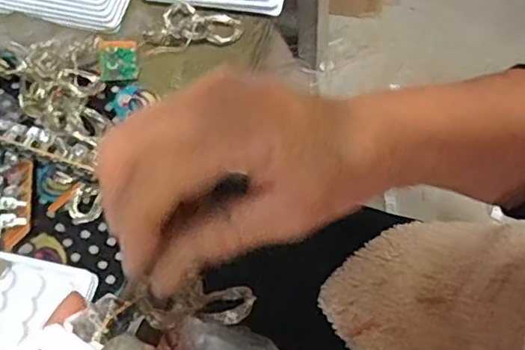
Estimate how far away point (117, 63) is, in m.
0.352
